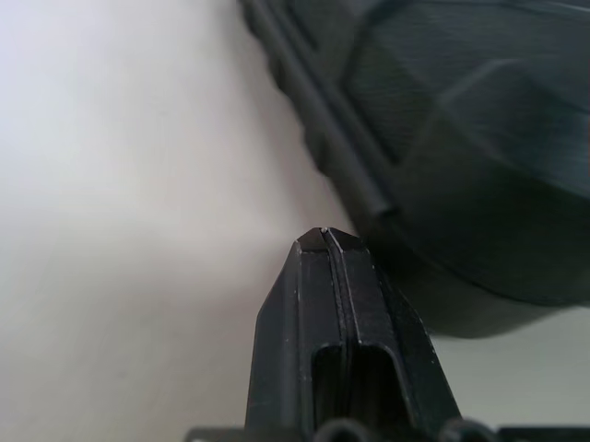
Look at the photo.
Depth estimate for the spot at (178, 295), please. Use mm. 91
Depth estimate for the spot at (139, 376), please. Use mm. 81
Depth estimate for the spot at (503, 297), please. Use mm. 73
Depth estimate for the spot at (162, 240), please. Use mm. 99
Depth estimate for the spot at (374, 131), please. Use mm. 80
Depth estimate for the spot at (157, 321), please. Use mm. 87
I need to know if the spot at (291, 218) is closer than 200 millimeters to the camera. Yep.
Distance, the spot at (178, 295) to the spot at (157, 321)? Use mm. 8
